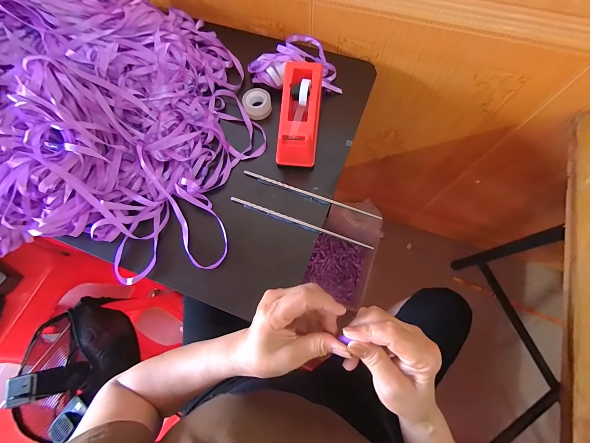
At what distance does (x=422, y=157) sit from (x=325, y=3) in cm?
46.0

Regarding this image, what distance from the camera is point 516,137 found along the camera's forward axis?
0.561 m

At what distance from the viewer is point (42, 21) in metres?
0.384

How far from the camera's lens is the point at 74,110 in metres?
0.366

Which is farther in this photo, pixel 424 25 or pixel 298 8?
pixel 298 8

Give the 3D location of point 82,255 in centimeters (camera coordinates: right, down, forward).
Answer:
(-64.6, 10.3, 79.2)

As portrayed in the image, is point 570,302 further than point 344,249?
No

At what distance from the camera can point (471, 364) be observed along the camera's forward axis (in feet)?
3.694

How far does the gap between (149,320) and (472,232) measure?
1.299 m

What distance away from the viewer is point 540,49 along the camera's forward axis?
0.413 m

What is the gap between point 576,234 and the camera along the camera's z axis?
39.6 cm

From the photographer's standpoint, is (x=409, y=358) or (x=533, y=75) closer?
(x=409, y=358)

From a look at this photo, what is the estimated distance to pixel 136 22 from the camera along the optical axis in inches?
17.09

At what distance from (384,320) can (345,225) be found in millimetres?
843

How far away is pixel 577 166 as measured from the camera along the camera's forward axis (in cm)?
43.5

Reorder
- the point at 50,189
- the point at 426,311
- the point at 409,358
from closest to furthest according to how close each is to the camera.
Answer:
the point at 409,358
the point at 50,189
the point at 426,311

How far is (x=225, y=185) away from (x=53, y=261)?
0.632 m

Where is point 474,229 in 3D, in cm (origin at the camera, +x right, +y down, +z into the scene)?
(68.1, 3.2, 98.7)

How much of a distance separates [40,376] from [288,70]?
72.9cm

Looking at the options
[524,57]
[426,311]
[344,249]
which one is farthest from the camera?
[344,249]

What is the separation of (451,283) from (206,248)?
3.644 feet

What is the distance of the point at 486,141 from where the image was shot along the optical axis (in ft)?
1.981

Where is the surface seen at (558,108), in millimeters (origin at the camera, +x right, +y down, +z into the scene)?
(484, -208, 477)
